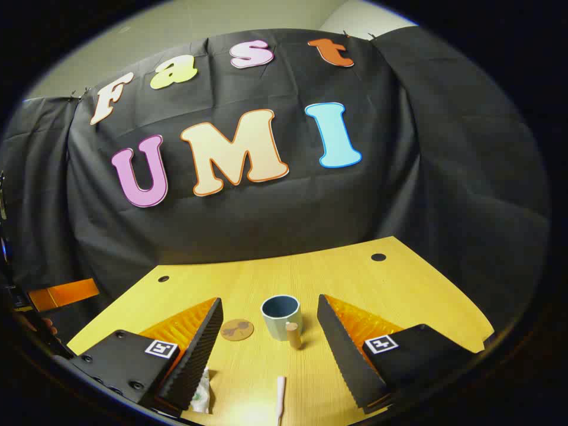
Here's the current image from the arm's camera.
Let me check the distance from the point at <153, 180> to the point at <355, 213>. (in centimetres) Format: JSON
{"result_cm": 81.0}

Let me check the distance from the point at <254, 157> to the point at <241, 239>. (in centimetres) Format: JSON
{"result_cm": 36.3}

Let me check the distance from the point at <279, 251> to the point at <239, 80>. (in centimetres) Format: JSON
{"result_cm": 82.6}

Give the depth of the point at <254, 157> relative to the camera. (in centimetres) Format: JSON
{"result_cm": 65.8}

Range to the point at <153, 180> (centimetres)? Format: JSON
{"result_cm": 60.7}

